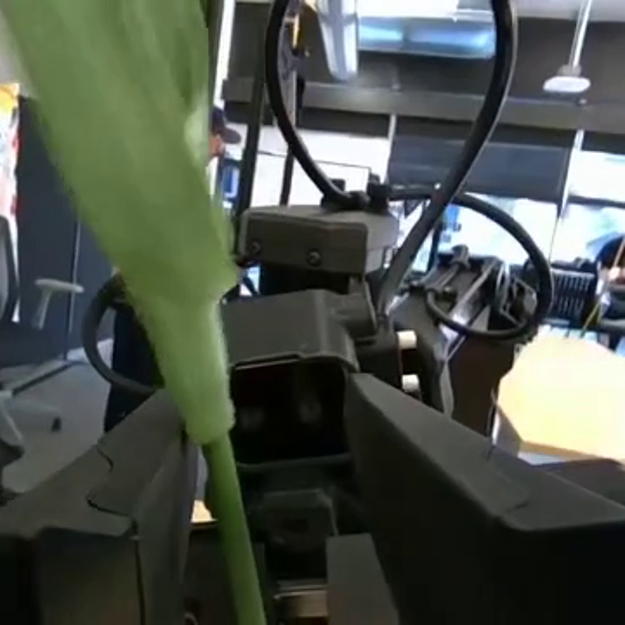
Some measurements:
Left or right of the gripper: the green stem? -> left
How far should the fingers shift up or down, in the wrist frame, to be in line with the green stem in m? -> down by 0.011 m
